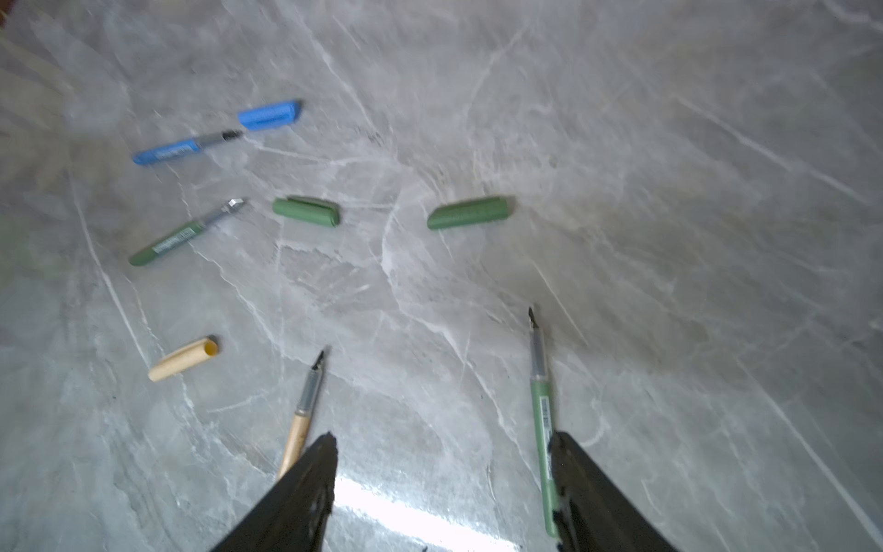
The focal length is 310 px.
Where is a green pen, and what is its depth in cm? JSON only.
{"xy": [191, 228], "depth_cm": 27.6}
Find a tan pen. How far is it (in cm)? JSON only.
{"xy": [314, 378], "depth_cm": 22.6}
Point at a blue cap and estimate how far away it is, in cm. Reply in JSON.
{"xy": [280, 113], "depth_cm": 27.8}
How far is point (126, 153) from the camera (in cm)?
32.5
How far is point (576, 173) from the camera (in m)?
0.220
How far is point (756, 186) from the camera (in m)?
0.194
